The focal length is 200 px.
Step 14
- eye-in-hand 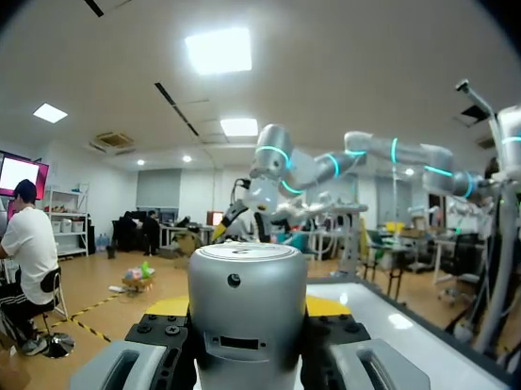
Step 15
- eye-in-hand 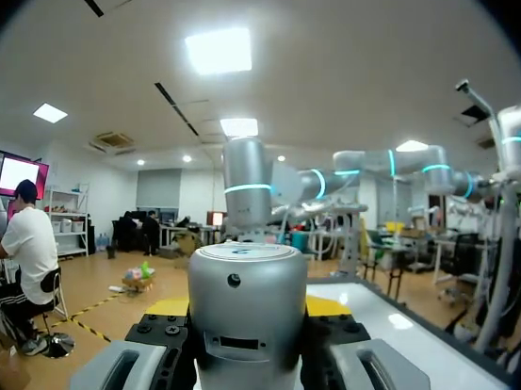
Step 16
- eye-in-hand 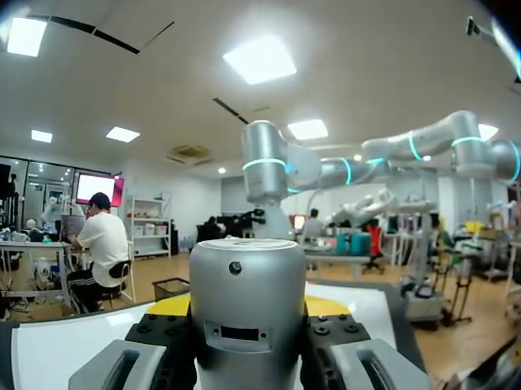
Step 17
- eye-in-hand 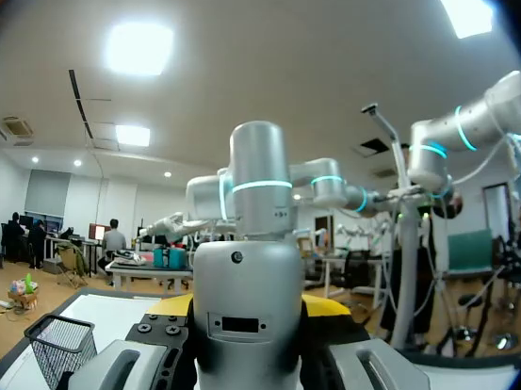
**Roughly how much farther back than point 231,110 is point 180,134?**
0.51 m

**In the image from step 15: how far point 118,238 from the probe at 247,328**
5.97 m

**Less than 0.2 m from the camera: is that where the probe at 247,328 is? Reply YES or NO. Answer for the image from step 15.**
YES

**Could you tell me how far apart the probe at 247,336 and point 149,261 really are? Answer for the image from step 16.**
4.80 m

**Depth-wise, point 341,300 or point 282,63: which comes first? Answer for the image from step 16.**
Point 341,300

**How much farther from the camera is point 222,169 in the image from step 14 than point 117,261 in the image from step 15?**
2.09 m

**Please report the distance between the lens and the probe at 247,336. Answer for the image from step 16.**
0.06 m

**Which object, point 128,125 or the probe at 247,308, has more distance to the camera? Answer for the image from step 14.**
Point 128,125

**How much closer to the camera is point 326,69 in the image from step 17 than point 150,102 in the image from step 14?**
0.68 m

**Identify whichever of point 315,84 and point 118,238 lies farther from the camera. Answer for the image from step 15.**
Point 118,238

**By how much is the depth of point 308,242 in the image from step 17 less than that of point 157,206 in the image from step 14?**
0.78 m

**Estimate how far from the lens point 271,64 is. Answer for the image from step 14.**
1.84 m

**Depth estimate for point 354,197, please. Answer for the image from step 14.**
2.26 m

